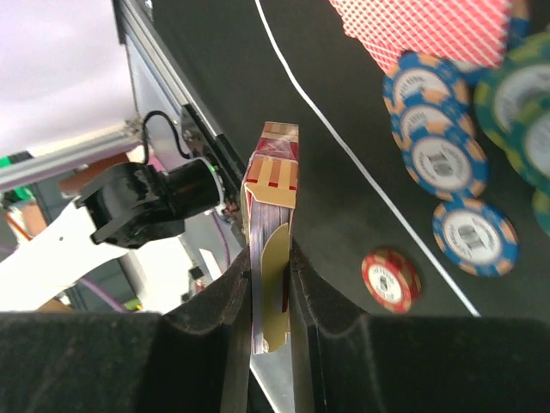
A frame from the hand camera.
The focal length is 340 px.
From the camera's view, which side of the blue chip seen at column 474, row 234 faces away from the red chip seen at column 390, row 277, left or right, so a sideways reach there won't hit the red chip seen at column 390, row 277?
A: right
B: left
A
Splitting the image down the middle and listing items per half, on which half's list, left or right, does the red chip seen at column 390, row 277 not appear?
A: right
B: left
B
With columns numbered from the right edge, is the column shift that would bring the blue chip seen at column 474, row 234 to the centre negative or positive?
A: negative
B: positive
B
